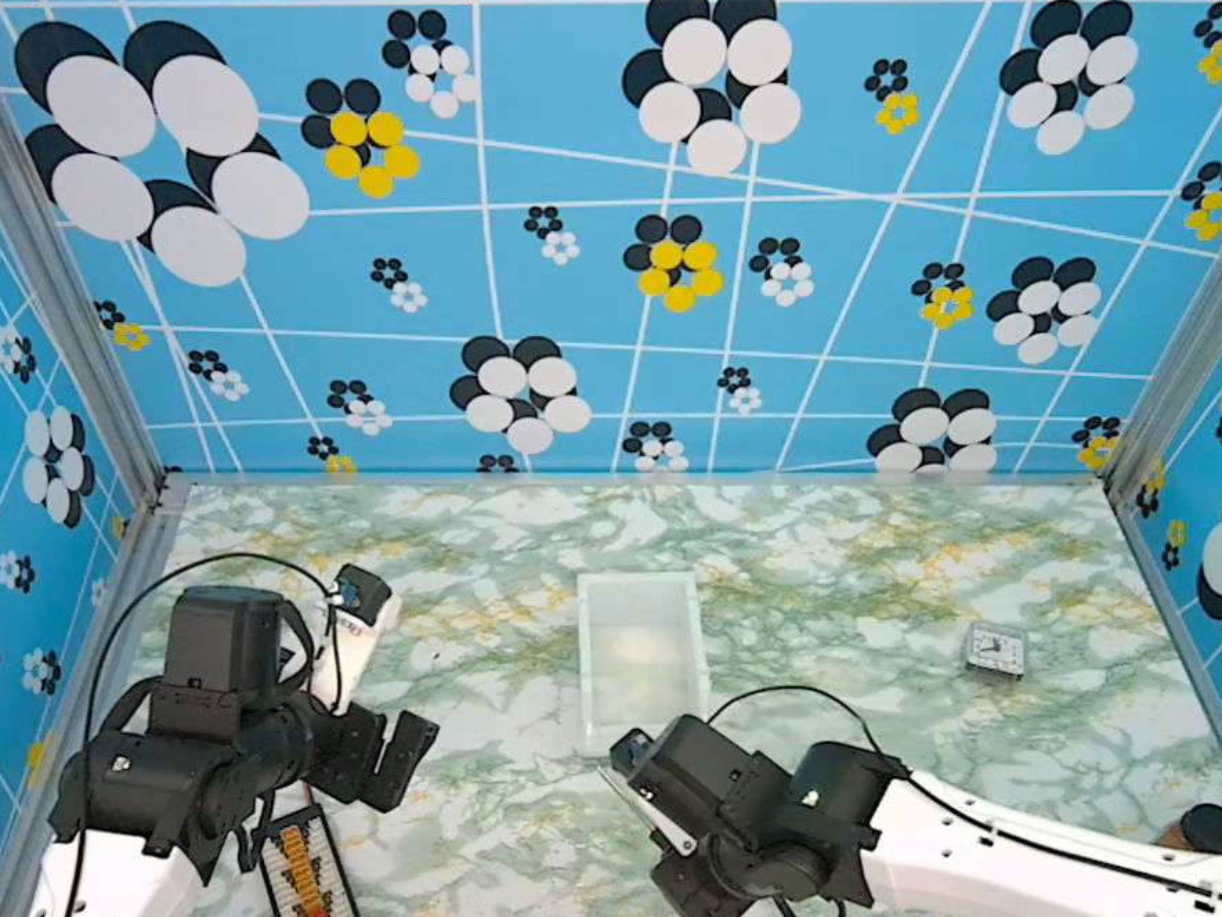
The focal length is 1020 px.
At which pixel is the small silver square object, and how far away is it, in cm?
(995, 649), 104.2 cm
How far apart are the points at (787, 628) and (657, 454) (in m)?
0.289
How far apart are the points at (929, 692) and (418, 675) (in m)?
0.526
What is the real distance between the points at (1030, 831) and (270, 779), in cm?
42.3
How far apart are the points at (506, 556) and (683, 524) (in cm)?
21.0
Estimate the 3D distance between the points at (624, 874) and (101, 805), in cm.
52.8
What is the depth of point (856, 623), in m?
1.093
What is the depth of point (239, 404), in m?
1.185
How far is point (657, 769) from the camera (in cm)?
63.5
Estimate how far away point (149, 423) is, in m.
1.207
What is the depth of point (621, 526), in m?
1.186
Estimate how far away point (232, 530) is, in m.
1.179
